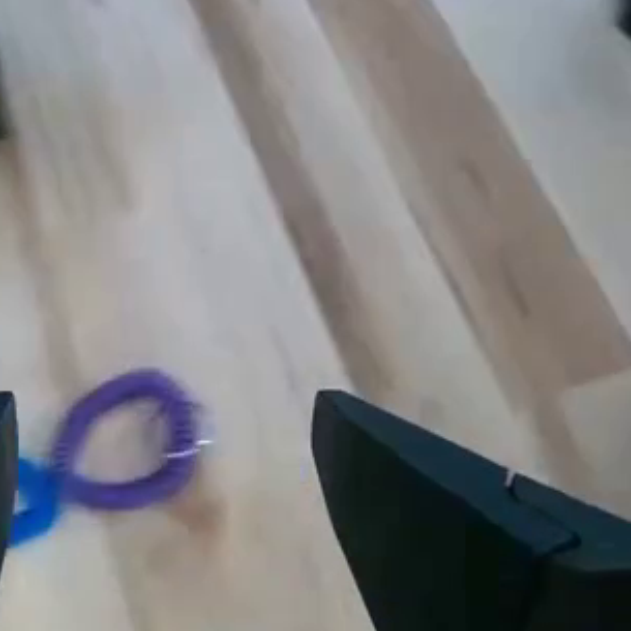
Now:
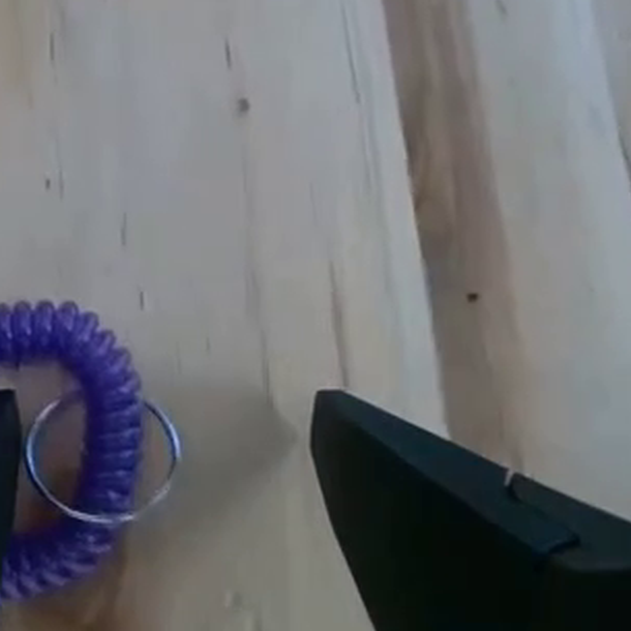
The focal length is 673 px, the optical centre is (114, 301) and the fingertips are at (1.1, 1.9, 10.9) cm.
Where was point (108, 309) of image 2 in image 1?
[168, 365]
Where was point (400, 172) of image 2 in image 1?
[291, 257]
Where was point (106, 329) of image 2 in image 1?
[168, 374]
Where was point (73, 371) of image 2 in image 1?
[158, 396]
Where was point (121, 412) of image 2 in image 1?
[183, 409]
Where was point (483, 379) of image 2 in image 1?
[360, 348]
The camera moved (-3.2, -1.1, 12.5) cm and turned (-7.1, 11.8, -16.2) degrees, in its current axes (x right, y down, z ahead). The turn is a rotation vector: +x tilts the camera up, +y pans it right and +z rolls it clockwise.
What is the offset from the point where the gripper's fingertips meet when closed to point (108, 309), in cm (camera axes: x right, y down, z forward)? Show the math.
In image 1: (168, 365)
Lens distortion: small
Corrected for the turn = (168, 365) rotated by (7.1, -11.8, 16.2) degrees = (22, 275)
Shift in x = 22 − 108 = -86 px
Pixels from centre = 22 − 114 = -92 px
Depth = (focal length × move right − pixels from centre × move ahead) / shift = (673 × (-3.2) − (-92) × 12.5) / (-86) = (-2153.6 − (-1150)) / (-86) = -1003.6 / (-86) = 11.7 cm
Right of the camera = (x − centre x) × depth / focal length = (108 − 114) × 11.7 / 673 = -0.1 cm
Down from the camera = (y − centre y) × depth / focal length = (309 − 301) × 11.7 / 673 = 0.1 cm
Offset = (right, down, depth) − fingertips = (-0.1, 0.1, 11.7) − (1.1, 1.9, 10.9) = (-1.2, -1.8, 0.8) cm
Would closing now pinch that exact spot? maybe
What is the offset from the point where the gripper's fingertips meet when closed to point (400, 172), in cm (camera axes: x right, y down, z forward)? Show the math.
In image 1: (291, 257)
Lens distortion: small
Corrected for the turn = (291, 257) rotated by (7.1, -11.8, 16.2) degrees = (168, 207)
Shift in x = 168 − 400 = -232 px
Pixels from centre = 168 − 114 = 54 px
Depth = (focal length × move right − pixels from centre × move ahead) / shift = (673 × (-3.2) − 54 × 12.5) / (-232) = (-2153.6 − 675) / (-232) = -2828.6 / (-232) = 12.2 cm
Right of the camera = (x − centre x) × depth / focal length = (400 − 114) × 12.2 / 673 = 5.2 cm
Down from the camera = (y − centre y) × depth / focal length = (172 − 301) × 12.2 / 673 = -2.3 cm
Offset = (right, down, depth) − fingertips = (5.2, -2.3, 12.2) − (1.1, 1.9, 10.9) = (4.1, -4.2, 1.3) cm
Would closing now pinch that exact spot? no
